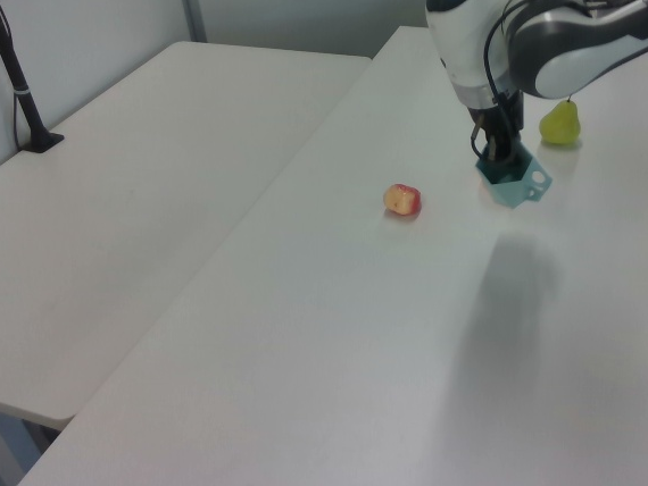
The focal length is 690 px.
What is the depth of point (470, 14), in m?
0.793
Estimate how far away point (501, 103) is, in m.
0.929
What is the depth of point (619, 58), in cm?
76.4
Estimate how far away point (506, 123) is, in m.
0.954
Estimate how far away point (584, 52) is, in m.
0.745
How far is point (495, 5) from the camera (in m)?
0.807
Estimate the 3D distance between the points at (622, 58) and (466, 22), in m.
0.177
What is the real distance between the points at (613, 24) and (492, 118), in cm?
23.4
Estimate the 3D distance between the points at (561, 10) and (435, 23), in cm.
14.2
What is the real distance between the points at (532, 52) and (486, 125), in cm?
21.4
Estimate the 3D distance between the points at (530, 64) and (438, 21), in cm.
12.3
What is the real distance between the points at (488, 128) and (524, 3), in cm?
21.5
